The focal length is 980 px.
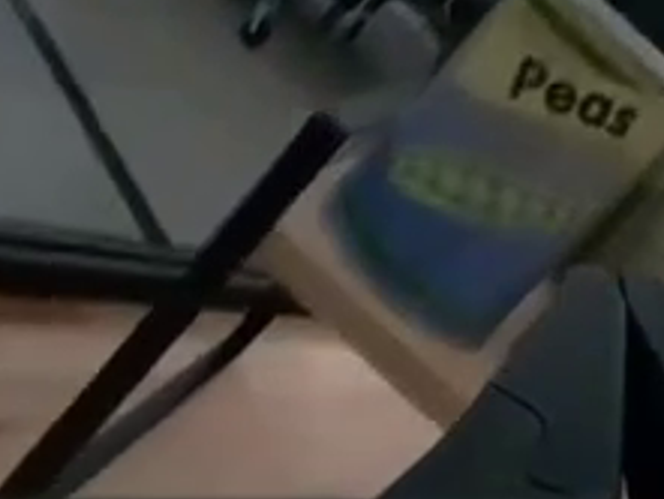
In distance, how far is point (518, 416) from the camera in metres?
0.070

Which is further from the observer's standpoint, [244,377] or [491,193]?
[244,377]

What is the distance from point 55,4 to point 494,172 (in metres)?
2.844

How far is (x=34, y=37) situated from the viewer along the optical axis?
8.873ft

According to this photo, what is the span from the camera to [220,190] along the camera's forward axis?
2679 mm

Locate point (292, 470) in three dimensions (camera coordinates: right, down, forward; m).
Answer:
(-0.015, 0.097, 0.454)

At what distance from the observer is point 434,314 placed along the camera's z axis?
0.919 ft

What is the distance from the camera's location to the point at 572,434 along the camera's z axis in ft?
0.219

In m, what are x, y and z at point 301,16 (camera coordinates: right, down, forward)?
(-0.116, -0.957, 4.040)

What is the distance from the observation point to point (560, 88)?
0.832ft

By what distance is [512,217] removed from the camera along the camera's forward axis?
26.9cm

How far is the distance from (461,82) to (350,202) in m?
0.048

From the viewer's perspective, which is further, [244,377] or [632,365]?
[244,377]

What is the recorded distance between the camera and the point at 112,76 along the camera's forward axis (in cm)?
280.5

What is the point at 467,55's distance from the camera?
269 millimetres

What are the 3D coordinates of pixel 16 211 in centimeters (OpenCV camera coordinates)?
(-60.5, -8.1, 208.5)

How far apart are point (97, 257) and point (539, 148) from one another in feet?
0.852

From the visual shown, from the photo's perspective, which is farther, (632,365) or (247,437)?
(247,437)

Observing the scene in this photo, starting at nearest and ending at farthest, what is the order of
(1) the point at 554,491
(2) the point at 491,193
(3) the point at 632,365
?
(1) the point at 554,491 < (3) the point at 632,365 < (2) the point at 491,193

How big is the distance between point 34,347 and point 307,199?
0.174 meters

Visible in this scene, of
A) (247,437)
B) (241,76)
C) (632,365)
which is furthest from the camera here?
(241,76)

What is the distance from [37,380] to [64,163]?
1.988 metres

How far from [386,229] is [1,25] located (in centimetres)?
256.9
